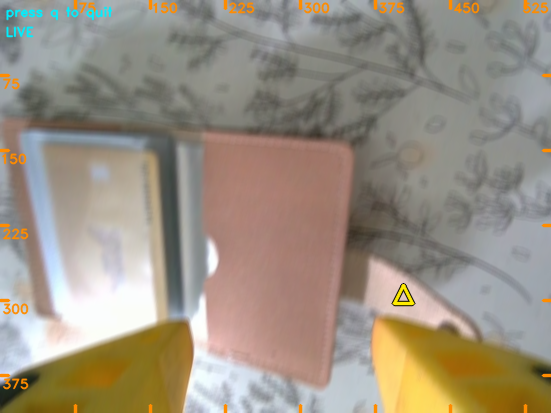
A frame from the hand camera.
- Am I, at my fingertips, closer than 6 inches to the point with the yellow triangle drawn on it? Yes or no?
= yes
